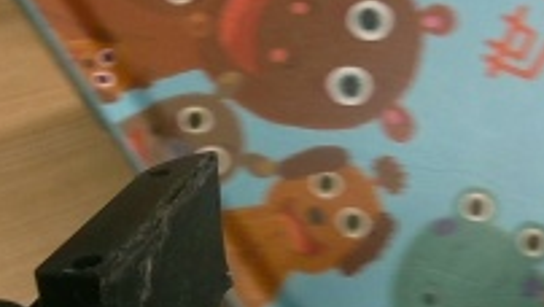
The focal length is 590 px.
What is the depth value of the spot at pixel (383, 270)? In millimeters, please. Roughly is fine.
136 millimeters
Identify the one closer to the camera: the spot at pixel (488, 68) or the spot at pixel (179, 251).
the spot at pixel (179, 251)
Where along the depth axis is the spot at pixel (426, 109), counting from the camera? In millimeters, please. Roughly is fine.
146 millimeters
Tell me the distance from the camera to the spot at pixel (28, 206). In millimeters, please. Roughly is fine.
207 millimeters
Estimate the distance from the camera to the spot at pixel (297, 71). In millimeters, please. Roughly is fine.
152 millimeters
What's the depth to the spot at pixel (467, 127)? In millimeters, please. Roughly is fine.
143 millimeters
